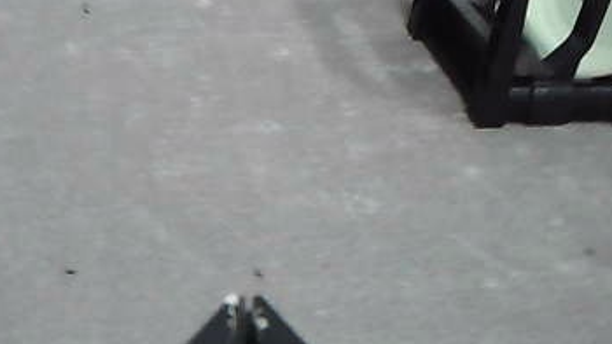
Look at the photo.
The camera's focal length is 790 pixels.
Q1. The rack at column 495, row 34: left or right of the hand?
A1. right

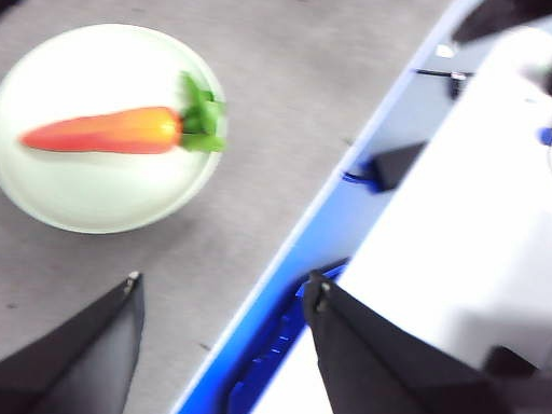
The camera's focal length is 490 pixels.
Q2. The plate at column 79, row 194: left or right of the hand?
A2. left

